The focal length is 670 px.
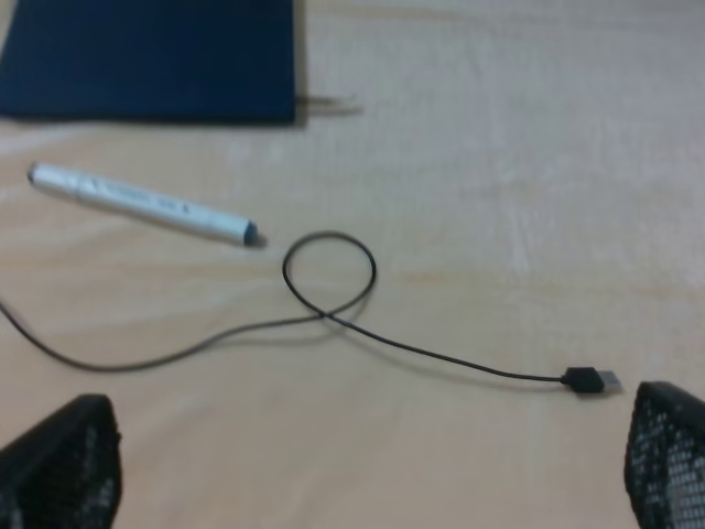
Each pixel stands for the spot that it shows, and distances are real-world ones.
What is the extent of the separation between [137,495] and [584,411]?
0.247 meters

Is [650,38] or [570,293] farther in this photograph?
[650,38]

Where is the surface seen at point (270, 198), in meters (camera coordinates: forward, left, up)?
(0.451, 0.057, 0.044)

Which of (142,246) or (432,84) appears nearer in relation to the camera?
(142,246)

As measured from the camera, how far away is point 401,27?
56.3cm

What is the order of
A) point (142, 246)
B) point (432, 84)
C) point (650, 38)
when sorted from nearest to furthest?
point (142, 246) → point (432, 84) → point (650, 38)

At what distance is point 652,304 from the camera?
43.0cm

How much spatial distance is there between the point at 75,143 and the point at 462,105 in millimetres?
281

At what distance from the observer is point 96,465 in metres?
0.101

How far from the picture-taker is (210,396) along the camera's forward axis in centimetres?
37.2

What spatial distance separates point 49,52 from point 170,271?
0.215 metres

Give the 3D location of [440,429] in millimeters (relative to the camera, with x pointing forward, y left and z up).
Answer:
(374, -47, -91)

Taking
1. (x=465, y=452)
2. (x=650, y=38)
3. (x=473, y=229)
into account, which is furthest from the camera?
(x=650, y=38)

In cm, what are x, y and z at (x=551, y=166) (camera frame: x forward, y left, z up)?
(48.8, -14.2, 7.1)

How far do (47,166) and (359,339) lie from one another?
0.230 m

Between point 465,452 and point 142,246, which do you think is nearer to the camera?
point 465,452

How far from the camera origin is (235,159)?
0.468 metres

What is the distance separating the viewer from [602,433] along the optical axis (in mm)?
380

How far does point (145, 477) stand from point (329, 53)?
34.8 centimetres

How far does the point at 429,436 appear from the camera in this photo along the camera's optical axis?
371mm

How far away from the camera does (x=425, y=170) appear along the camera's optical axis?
1.564 ft

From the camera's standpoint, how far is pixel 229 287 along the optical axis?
0.411 meters

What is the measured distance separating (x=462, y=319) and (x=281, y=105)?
205mm
